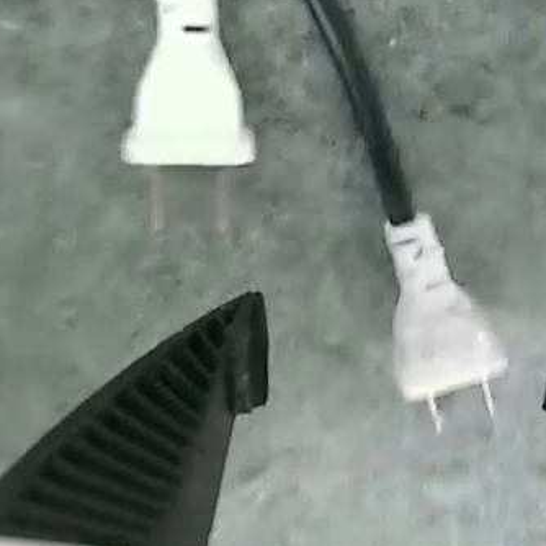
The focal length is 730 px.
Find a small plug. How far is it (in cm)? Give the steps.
Location: (440, 329)
Edges: (395, 342), (474, 303)
Size in pixels = √((474 - 395)² + (342 - 303)²) = 88 px
Physical size ≈ 1.9 cm
Distance = focal length · physical size / size in pixels = 730 · 1.9 / 88 = 15.8 cm
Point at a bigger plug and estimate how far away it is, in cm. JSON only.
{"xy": [187, 79], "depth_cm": 13.6}
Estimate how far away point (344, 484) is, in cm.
18.5
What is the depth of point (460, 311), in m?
0.159
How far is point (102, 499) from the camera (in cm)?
8.6
